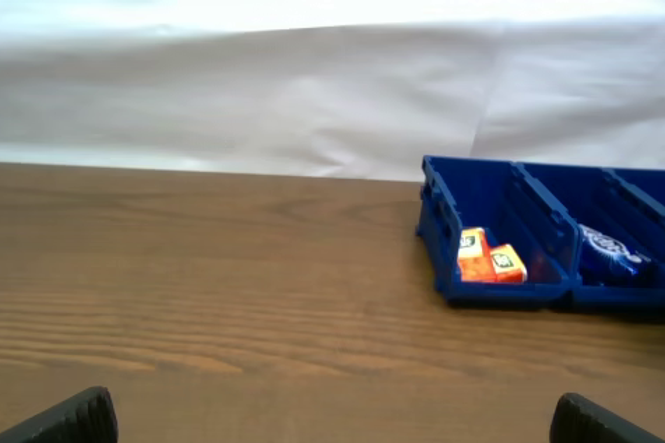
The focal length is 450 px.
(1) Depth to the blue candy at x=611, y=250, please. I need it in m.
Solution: roughly 0.394 meters
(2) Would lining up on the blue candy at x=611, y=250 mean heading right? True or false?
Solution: true
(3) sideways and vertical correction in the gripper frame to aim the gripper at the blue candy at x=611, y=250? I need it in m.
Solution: 0.233 meters to the right, 0.101 meters down
